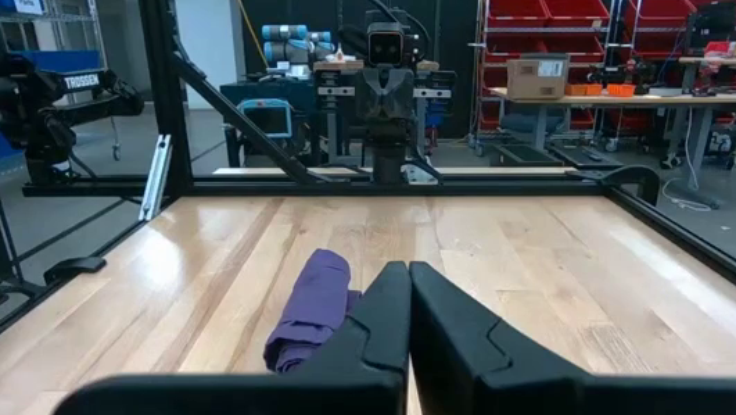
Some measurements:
(1) Is the surface at x=29, y=124 in excess of 30cm from the lens?
1. No
2. Yes
Solution: 2. Yes
(2) How far is the surface at x=236, y=189 away from the surface at x=610, y=45?
1. 585.7cm
2. 883.2cm
3. 388.4cm
4. 1331.9cm
Solution: 3. 388.4cm
(3) Tell me how far it is between the surface at x=609, y=74 and the surface at x=29, y=124.
1. 560.7cm
2. 301.6cm
Solution: 2. 301.6cm
(4) Work out how far the surface at x=609, y=74 is from the camera's viewpoint.
1. 52.7cm
2. 92.0cm
3. 160.7cm
4. 280.8cm
Solution: 4. 280.8cm
